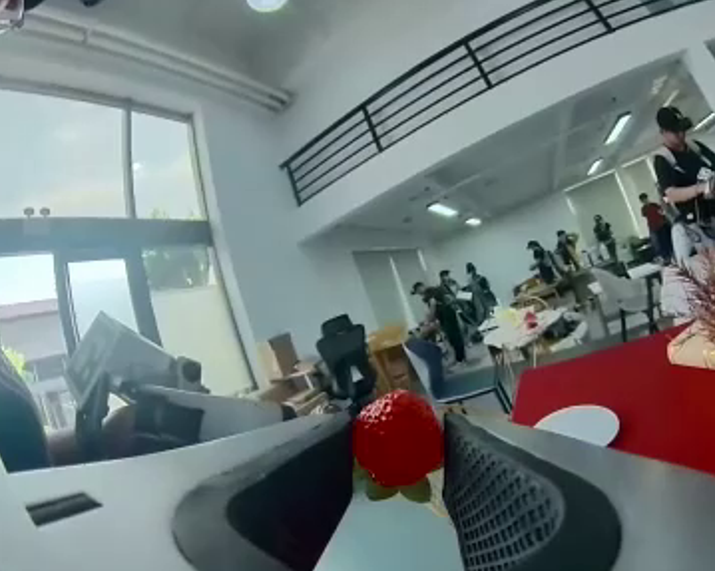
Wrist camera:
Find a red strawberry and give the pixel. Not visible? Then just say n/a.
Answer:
(397, 438)
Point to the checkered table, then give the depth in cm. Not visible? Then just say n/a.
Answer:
n/a
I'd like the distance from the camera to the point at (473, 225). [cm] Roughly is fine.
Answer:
612 centimeters.
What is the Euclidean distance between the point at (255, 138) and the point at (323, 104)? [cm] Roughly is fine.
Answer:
114 centimeters.
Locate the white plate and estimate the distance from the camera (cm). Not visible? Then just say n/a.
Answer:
(576, 424), 43 centimeters
